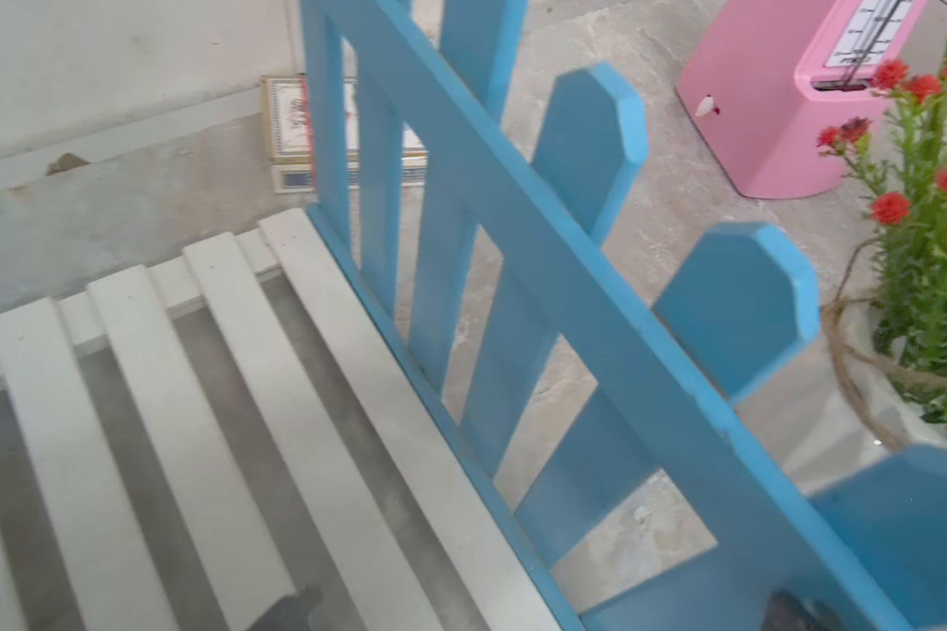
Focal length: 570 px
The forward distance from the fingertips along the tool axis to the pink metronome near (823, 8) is 25.4 cm.
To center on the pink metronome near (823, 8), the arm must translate right.
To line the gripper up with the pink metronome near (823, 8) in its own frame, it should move 14.1 cm to the right and 7.3 cm up.
